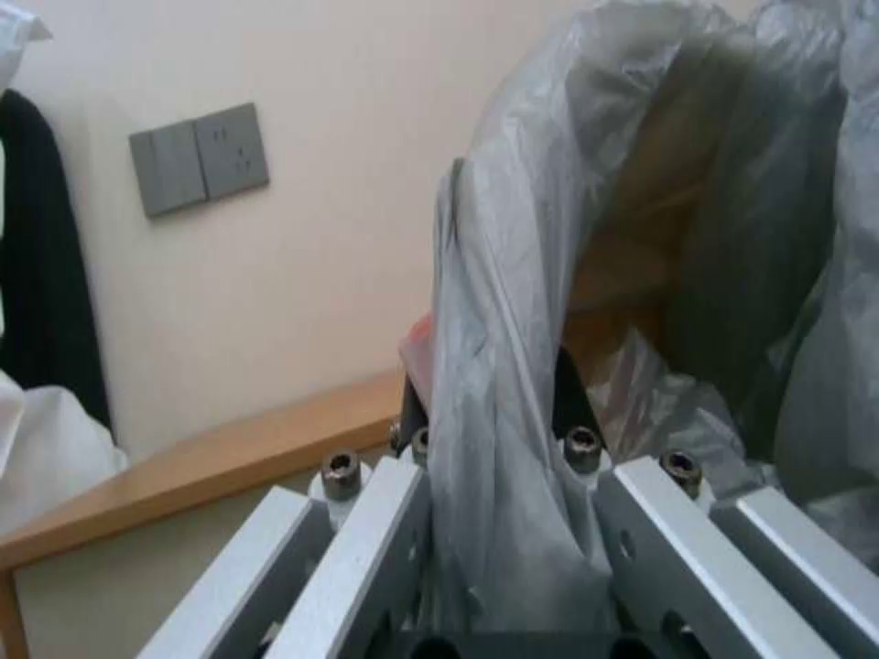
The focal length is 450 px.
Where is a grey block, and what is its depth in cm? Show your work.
Position in the image: (227, 135)
Opposite edges: (200, 157), (261, 144)
Span in pixels = √((261 - 200)² + (157 - 144)²) = 62 px
True span ≈ 8.3 cm
Distance from the camera = focal length × true span / span in pixels = 450 × 8.3 / 62 = 60.2 cm
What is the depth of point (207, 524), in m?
0.30
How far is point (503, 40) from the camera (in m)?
0.66
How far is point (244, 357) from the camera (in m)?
0.63
